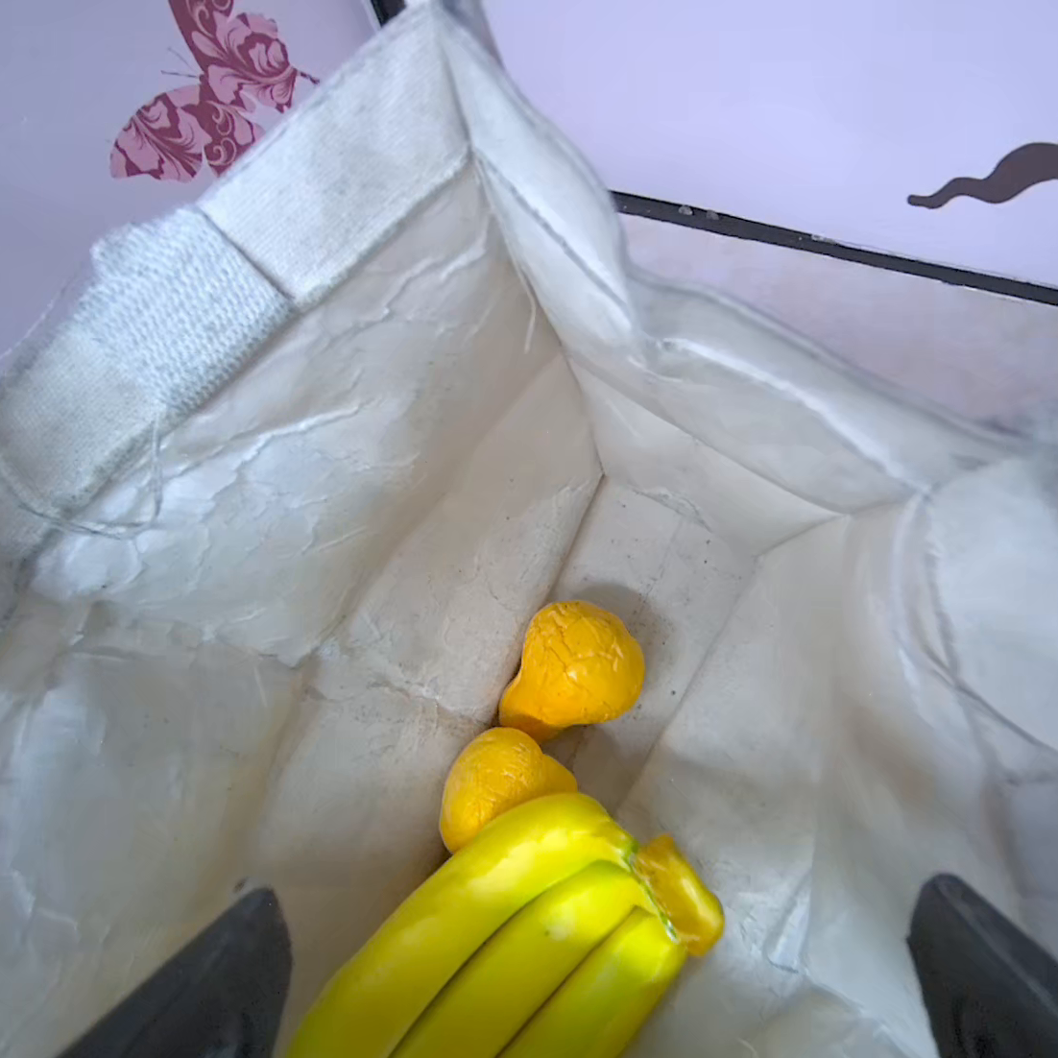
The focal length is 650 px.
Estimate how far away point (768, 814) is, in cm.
29.9
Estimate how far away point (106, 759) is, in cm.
18.5
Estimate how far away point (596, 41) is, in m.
0.53
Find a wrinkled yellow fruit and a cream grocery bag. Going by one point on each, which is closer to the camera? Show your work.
Wrinkled yellow fruit: pixel (579, 682), depth ≈ 32.7 cm
Cream grocery bag: pixel (361, 418), depth ≈ 19.7 cm
Compare the depths: 19.7 < 32.7
Answer: cream grocery bag
